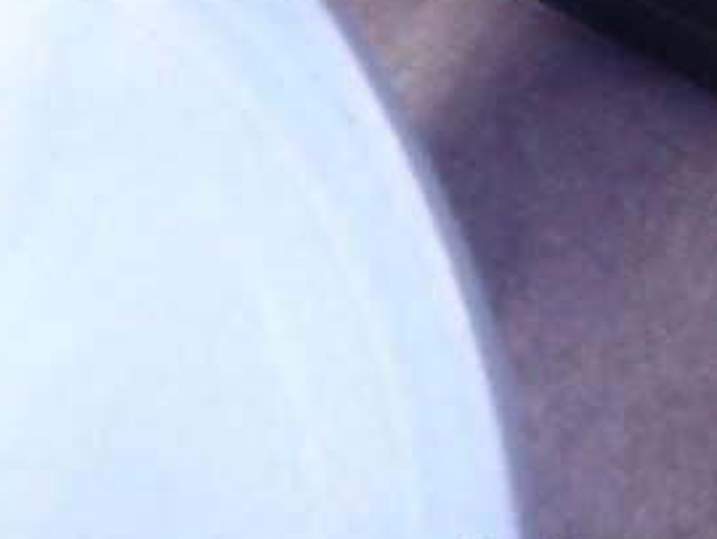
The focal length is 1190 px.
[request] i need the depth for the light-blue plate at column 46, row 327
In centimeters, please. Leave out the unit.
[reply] 17.9
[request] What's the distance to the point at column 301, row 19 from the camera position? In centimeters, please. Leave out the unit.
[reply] 11.4
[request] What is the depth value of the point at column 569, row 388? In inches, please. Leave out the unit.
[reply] 11.2
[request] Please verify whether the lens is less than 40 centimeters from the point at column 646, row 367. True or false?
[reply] True.
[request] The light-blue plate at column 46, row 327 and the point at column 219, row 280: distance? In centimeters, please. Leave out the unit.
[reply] 3.6
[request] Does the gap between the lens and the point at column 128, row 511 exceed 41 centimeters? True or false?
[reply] False.
